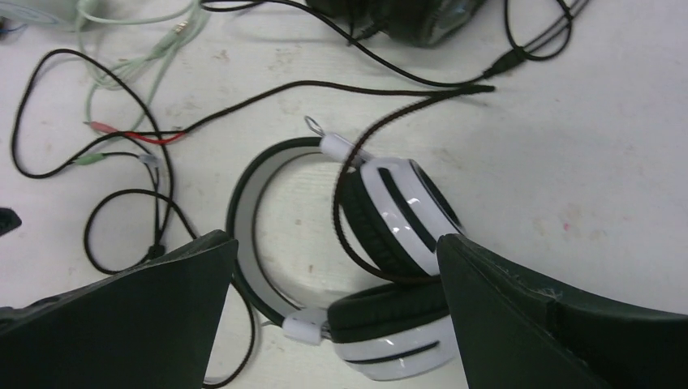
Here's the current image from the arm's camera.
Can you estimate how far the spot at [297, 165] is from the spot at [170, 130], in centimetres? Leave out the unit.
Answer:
14.7
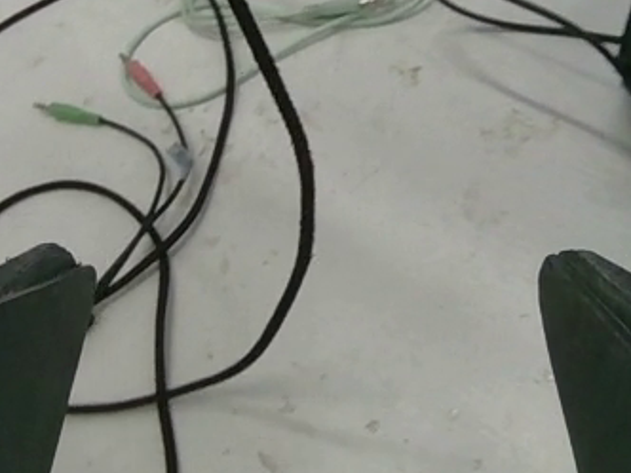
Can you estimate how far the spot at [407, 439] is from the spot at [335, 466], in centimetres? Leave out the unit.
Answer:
3.0
